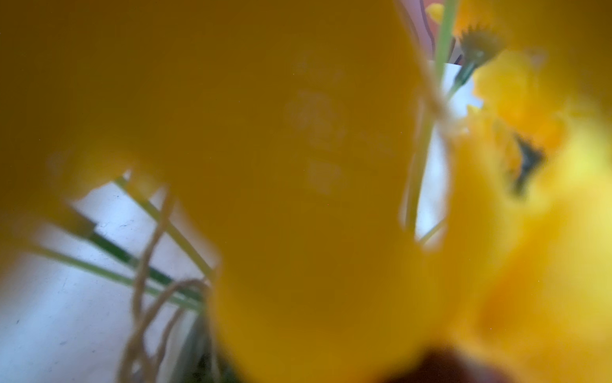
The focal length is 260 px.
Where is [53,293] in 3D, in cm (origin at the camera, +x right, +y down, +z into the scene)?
(-13.2, 5.0, 14.5)

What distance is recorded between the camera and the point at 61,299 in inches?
5.65

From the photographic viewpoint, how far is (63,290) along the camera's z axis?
146 mm

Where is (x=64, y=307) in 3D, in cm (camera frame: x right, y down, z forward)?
(-12.4, 5.6, 14.1)

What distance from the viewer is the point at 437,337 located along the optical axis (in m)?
0.078

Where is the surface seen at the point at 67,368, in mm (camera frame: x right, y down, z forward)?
(-109, 76, 125)

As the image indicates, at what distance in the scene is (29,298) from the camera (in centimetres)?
14.3

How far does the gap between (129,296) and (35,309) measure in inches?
1.87

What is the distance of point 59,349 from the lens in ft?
0.426

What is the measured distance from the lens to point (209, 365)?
0.304 ft

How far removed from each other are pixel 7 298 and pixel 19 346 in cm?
2.8

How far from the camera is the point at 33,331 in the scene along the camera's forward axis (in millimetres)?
134

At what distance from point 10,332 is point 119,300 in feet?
0.157

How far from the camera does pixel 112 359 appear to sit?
0.126m

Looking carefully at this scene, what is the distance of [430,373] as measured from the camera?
0.239ft

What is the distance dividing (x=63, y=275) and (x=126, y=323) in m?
0.051
